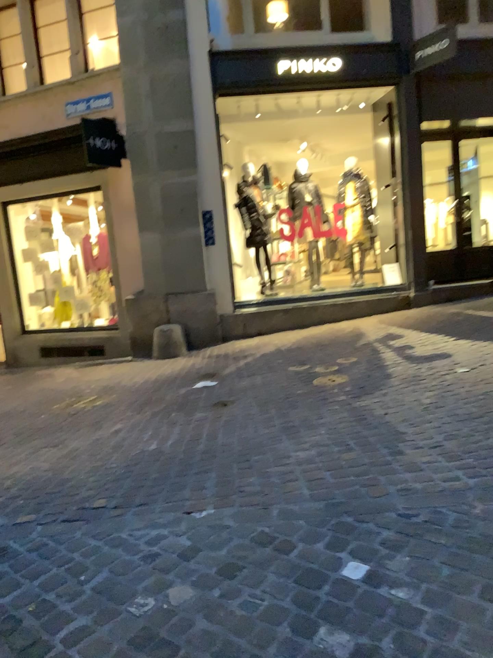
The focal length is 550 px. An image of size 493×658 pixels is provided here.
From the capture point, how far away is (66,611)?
6.14ft

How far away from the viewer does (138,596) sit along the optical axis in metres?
1.89

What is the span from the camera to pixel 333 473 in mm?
2629

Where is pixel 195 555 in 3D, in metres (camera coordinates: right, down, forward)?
(-0.19, 0.89, 2.09)

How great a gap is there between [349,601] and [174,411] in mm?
2729

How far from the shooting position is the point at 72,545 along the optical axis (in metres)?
2.28

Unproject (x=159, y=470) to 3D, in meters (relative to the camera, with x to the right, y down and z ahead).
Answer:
(-0.47, 0.81, 2.99)

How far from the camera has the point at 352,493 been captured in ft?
7.83

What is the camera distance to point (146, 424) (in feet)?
13.2

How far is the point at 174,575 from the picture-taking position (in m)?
1.98

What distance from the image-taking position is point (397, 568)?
1.84 meters

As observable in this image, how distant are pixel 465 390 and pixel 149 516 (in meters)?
2.27

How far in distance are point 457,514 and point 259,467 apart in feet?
3.43

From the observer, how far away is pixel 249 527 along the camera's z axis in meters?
2.24

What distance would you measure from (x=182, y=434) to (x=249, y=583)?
1.82m

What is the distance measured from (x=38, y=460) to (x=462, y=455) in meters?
2.52

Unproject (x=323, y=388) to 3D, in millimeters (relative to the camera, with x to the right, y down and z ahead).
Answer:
(612, 519, 4270)
